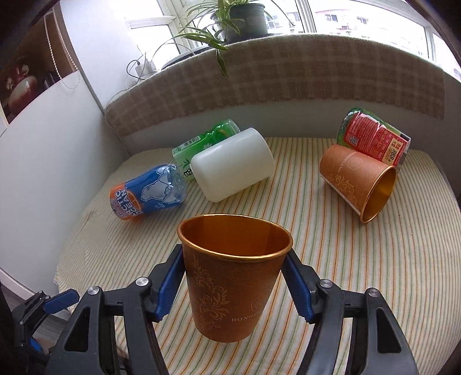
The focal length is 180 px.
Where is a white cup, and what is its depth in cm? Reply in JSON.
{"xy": [241, 160], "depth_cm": 20.6}
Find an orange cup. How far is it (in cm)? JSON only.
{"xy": [245, 263], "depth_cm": 7.5}
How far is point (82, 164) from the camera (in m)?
0.40
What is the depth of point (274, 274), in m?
0.09
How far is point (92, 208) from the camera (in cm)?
36.5
